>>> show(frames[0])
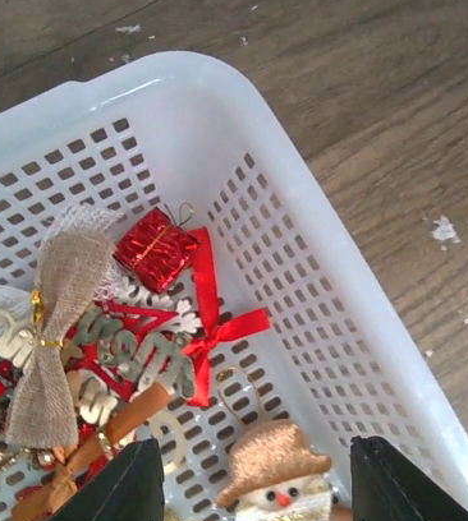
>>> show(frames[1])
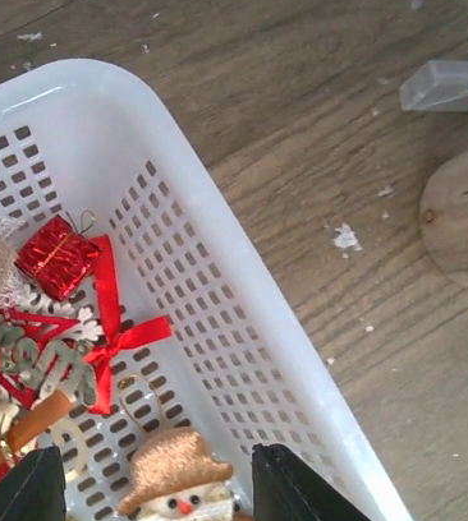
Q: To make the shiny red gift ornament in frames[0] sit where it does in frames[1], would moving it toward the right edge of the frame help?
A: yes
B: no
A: B
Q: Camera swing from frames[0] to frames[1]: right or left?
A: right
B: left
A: A
